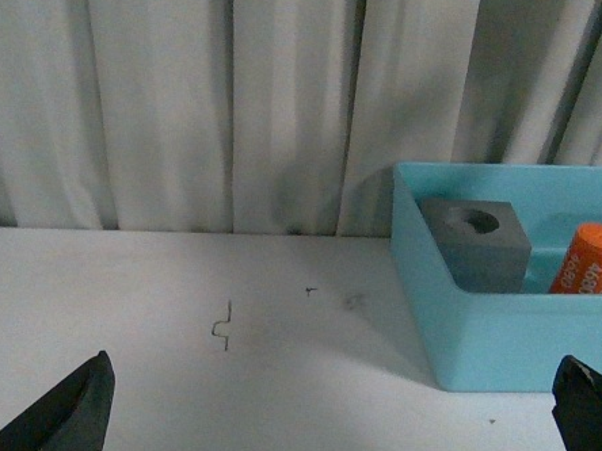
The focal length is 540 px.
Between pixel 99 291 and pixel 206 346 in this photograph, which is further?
pixel 99 291

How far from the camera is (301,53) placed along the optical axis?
51.5 centimetres

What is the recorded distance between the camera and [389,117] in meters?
0.548

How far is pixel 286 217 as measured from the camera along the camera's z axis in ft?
2.048

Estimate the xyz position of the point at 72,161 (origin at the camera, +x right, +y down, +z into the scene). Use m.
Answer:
(-0.245, -0.068, 0.570)

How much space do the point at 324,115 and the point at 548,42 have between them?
0.722 ft

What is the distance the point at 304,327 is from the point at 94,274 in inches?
9.17

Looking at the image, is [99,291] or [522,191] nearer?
[99,291]

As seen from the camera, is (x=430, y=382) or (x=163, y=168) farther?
(x=163, y=168)

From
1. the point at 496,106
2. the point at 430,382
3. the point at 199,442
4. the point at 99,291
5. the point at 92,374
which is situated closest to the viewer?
the point at 92,374

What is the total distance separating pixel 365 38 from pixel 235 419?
352 mm

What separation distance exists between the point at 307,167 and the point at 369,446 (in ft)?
0.990

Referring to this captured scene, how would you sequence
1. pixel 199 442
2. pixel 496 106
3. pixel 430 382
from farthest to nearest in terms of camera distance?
pixel 496 106, pixel 430 382, pixel 199 442

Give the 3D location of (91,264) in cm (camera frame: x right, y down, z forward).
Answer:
(-22.7, 4.3, 57.4)

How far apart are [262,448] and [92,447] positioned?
0.318 m

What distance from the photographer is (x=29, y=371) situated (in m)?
0.435

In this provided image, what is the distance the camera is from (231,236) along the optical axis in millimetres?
639

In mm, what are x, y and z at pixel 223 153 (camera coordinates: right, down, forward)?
(-83, -76, 574)

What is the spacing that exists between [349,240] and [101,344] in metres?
0.303

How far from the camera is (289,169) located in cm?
58.8

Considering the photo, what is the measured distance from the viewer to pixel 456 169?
57.8 centimetres

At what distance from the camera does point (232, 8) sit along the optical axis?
1.634ft

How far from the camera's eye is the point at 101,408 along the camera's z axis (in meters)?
0.092
